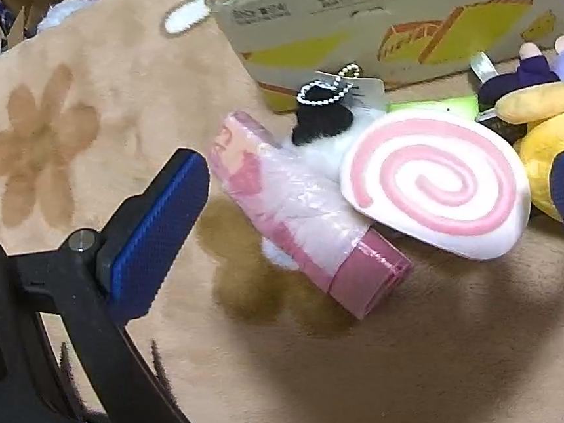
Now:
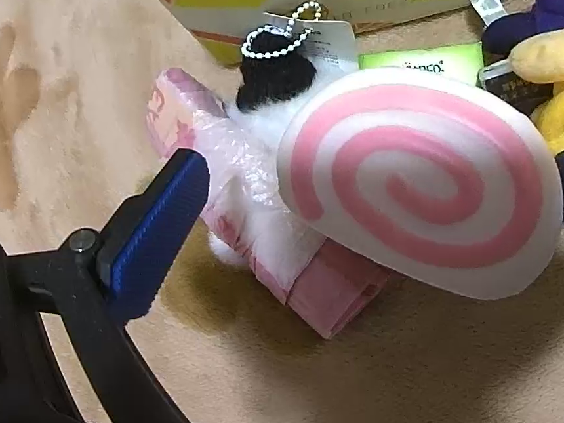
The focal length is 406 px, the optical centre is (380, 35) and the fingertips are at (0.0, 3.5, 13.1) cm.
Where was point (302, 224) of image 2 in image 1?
[349, 221]
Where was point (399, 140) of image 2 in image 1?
[425, 154]
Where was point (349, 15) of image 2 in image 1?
[378, 75]
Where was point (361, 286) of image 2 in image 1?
[389, 270]
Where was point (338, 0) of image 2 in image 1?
[372, 63]
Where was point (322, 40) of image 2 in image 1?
[358, 94]
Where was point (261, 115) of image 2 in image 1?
[313, 147]
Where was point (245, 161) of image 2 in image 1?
[303, 179]
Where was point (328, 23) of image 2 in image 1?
[366, 80]
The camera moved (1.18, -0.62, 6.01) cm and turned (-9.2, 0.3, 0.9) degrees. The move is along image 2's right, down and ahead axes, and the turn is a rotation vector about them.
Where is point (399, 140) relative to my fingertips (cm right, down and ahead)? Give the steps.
Same point in image 1: (425, 154)
Lens distortion: small
Without the rotation = (425, 154) rotated by (9.2, -0.3, -0.9) degrees = (423, 85)
Parallax in y = 85 − 140 = -55 px
Pixels from centre = 85 − 35 = 50 px
Depth = (focal length × move down − pixels from centre × move ahead) ÷ parallax = (406 × (-0.62) − 50 × 6.01) ÷ (-55) = (-251.72 − 300.5) ÷ (-55) = -552.22 ÷ (-55) = 10.0 cm
Right of the camera = (x − centre x) × depth ÷ focal length = (399 − 380) × 10.0 ÷ 406 = 0.5 cm
Down from the camera = (y − centre y) × depth ÷ focal length = (140 − 35) × 10.0 ÷ 406 = 2.6 cm
From the fingertips = (right, down, depth) − fingertips = (0.5, 2.6, 10.0) − (0.0, 3.5, 13.1) = (0.5, -0.9, -3.1) cm
Between the fingers? maybe
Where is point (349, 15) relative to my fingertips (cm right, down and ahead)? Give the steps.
Same point in image 1: (378, 75)
Lens distortion: small
Without the rotation = (378, 75) rotated by (9.2, -0.3, -0.9) degrees = (376, 10)
Parallax in x = 376 − 349 = 27 px
Pixels from centre = 376 − 380 = -4 px
Depth = (focal length × move right − pixels from centre × move ahead) ÷ parallax = (406 × 1.18 − (-4) × 6.01) ÷ 27 = (479.08 − (-24.04)) ÷ 27 = 503.12 ÷ 27 = 18.6 cm
Right of the camera = (x − centre x) × depth ÷ focal length = (349 − 380) × 18.6 ÷ 406 = -1.4 cm
Down from the camera = (y − centre y) × depth ÷ focal length = (15 − 35) × 18.6 ÷ 406 = -0.9 cm
From the fingertips = (right, down, depth) − fingertips = (-1.4, -0.9, 18.6) − (0.0, 3.5, 13.1) = (-1.4, -4.4, 5.5) cm
Between the fingers? no
